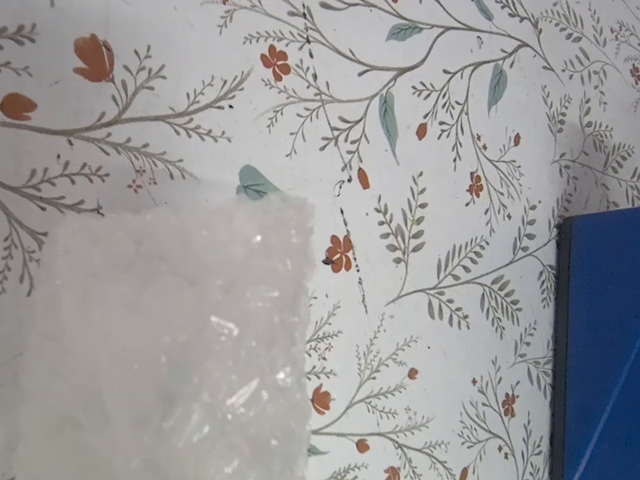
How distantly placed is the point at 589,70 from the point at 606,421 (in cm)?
20.0

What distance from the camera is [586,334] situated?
0.325 m

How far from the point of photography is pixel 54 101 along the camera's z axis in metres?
0.143

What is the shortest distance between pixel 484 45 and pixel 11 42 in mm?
241

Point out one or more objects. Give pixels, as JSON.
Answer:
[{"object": "crinkly translucent bubble wrap sheet", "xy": [168, 367]}]

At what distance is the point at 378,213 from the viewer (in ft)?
0.764

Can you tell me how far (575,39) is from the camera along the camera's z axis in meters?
0.361

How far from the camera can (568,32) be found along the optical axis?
356 mm

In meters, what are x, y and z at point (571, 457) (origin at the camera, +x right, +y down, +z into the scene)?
(0.132, 0.114, 0.304)

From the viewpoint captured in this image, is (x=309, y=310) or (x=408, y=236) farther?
(x=408, y=236)

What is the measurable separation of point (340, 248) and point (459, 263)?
7.6cm

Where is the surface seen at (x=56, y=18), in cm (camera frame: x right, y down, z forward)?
(-8.6, -6.8, 14.7)

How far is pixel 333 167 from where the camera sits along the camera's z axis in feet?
0.716

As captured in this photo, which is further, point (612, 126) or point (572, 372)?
point (612, 126)

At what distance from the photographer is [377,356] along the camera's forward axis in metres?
0.222

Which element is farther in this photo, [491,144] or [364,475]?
[491,144]

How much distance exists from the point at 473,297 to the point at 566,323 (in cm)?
9.0

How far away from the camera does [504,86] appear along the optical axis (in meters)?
0.307
